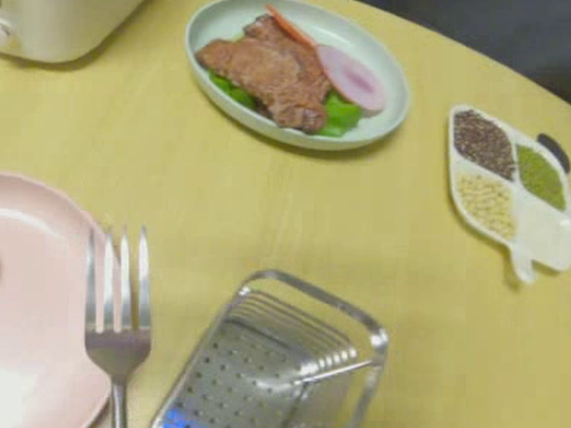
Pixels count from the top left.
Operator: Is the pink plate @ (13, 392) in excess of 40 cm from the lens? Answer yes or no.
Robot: No.
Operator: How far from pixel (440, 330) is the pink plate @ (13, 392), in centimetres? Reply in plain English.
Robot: The straight-line distance between the pink plate @ (13, 392) and pixel (440, 330) is 29.4 cm.
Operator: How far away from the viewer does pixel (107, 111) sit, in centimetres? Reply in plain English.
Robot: Along the camera's viewing axis, pixel (107, 111) is 35.7 cm out.
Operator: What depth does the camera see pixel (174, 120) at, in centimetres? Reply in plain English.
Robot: Pixel (174, 120) has a depth from the camera of 36.8 cm.
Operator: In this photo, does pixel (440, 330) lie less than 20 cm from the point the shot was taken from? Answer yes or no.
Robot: No.
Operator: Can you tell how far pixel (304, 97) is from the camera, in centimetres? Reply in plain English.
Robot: Pixel (304, 97) sits 34.8 cm from the camera.
